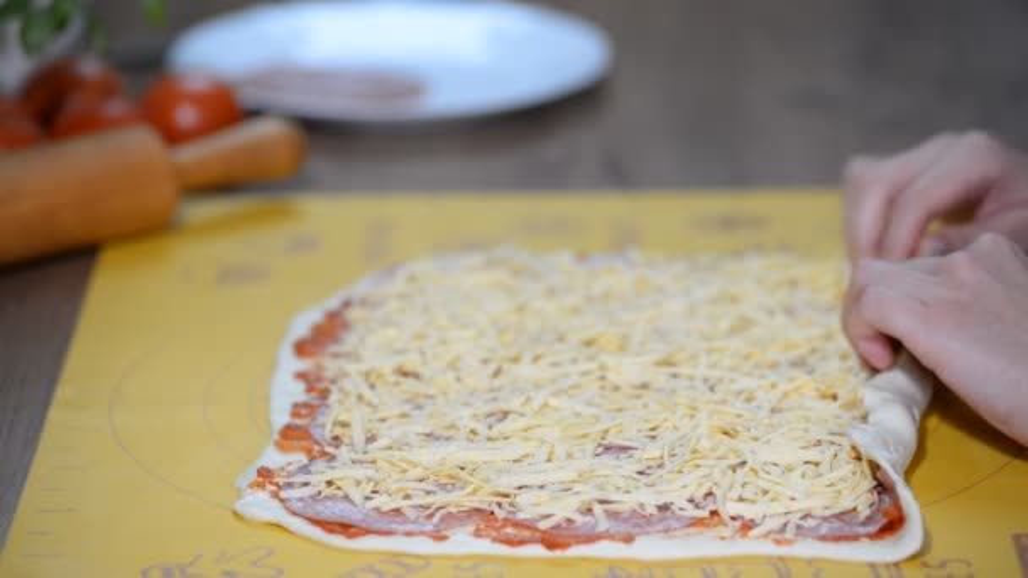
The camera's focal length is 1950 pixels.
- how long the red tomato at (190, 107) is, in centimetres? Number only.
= 6.5
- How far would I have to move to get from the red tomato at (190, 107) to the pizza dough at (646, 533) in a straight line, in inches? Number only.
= 22.1
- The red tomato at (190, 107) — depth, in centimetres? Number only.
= 128.0
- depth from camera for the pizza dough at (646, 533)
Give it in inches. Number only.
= 33.2
